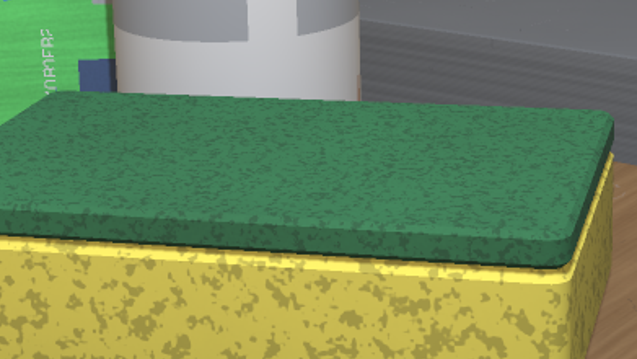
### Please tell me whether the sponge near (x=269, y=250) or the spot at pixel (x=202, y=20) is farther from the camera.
The spot at pixel (x=202, y=20).

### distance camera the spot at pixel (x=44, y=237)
About 29.8 cm.

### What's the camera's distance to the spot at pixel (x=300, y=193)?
About 29.8 cm.

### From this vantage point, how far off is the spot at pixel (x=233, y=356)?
About 29.5 cm.

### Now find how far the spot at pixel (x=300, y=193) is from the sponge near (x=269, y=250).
About 1.4 cm.

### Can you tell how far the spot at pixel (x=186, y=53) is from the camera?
About 37.0 cm.

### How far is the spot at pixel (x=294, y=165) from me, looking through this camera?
About 31.4 cm.

